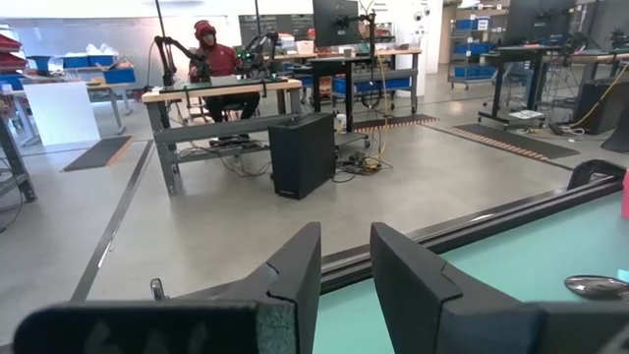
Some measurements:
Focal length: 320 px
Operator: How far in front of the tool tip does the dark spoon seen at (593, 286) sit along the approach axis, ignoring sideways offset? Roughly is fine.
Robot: About 17 cm.
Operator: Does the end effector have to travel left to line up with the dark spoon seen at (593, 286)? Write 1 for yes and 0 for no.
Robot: 0
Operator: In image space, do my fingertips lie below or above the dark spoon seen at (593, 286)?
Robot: Above.
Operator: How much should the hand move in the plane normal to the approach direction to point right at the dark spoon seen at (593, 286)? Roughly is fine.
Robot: Right: 27 cm; down: 15 cm.
